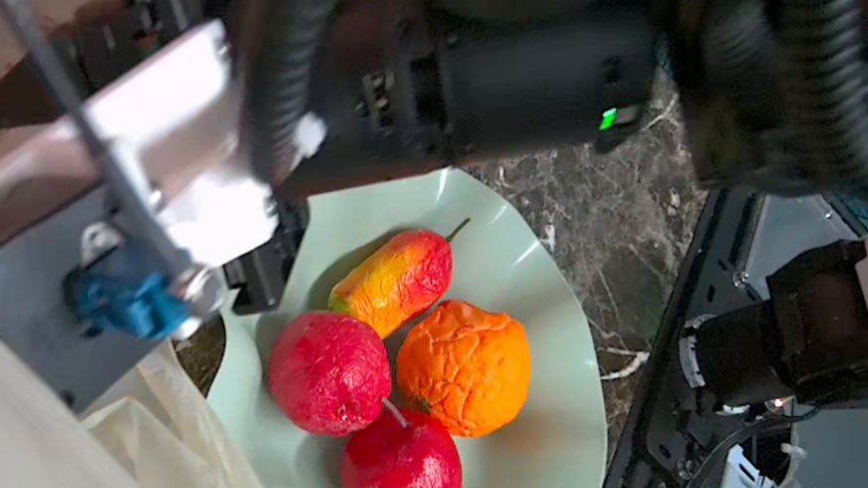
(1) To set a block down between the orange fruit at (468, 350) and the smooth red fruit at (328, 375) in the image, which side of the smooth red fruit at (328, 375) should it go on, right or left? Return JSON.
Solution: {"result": "right"}
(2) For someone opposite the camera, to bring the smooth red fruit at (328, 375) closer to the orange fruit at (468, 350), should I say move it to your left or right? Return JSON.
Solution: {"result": "left"}
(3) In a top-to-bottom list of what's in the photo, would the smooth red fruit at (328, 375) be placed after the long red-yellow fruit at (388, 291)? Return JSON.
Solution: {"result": "yes"}
